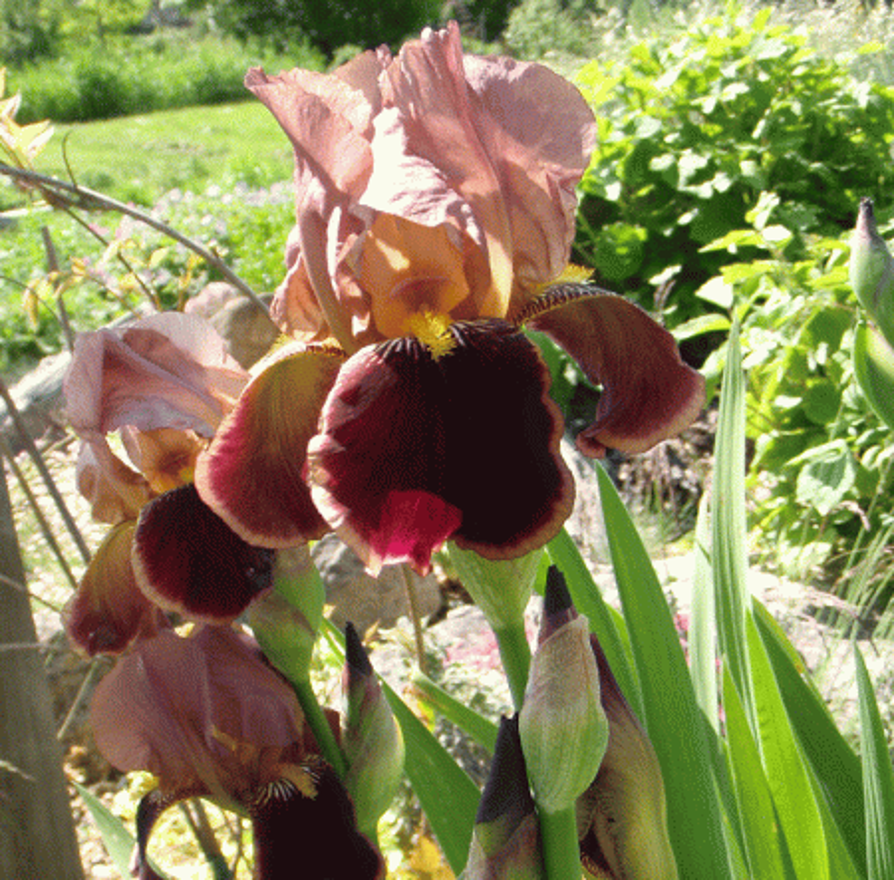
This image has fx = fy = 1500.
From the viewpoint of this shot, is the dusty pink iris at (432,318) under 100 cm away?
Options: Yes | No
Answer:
Yes
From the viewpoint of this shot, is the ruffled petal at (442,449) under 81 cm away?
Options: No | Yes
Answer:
Yes
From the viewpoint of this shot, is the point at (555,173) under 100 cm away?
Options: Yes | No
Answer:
Yes
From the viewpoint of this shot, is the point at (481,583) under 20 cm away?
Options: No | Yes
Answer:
No
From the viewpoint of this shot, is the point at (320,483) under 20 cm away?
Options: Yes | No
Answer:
No
